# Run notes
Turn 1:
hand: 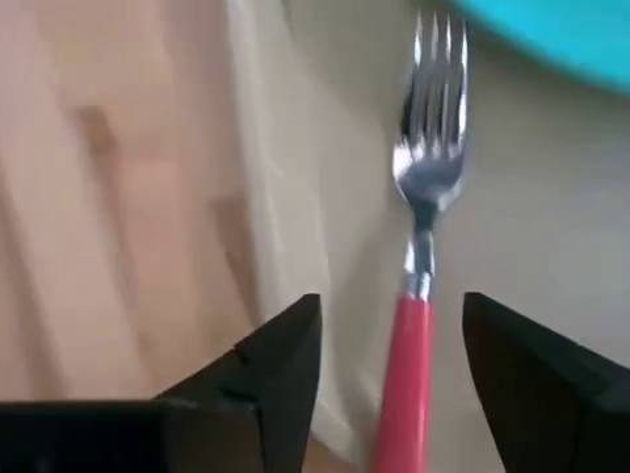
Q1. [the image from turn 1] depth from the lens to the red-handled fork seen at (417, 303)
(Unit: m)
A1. around 0.156 meters

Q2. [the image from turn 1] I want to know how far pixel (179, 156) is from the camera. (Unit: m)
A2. around 0.191 meters

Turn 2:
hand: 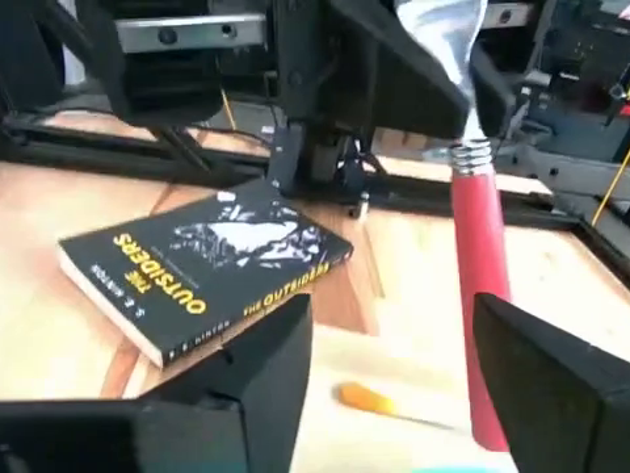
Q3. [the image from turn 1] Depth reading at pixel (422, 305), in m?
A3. around 0.155 meters

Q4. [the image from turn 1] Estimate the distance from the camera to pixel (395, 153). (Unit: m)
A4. around 0.167 meters

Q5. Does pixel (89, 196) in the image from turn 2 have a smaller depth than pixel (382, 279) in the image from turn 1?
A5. no

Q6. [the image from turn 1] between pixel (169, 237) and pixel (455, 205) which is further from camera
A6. pixel (169, 237)

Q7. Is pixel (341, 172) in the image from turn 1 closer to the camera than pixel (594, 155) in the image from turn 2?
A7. yes

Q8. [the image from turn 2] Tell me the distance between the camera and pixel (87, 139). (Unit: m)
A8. around 0.524 meters

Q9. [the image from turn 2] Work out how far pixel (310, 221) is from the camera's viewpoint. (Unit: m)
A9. around 0.445 meters

